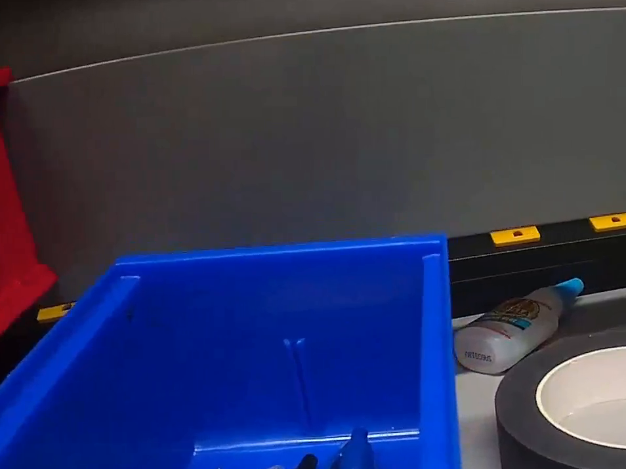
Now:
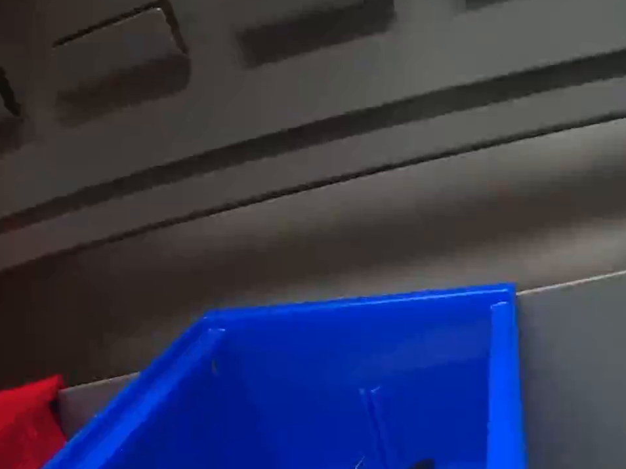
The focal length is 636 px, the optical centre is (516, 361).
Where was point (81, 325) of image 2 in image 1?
[12, 56]
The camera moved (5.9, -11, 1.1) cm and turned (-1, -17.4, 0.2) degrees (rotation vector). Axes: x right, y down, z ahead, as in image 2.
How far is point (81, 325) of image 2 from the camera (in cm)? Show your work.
Same point in image 1: (12, 56)
Lens distortion: too large to triangulate
Estimated depth: about 25.5 cm
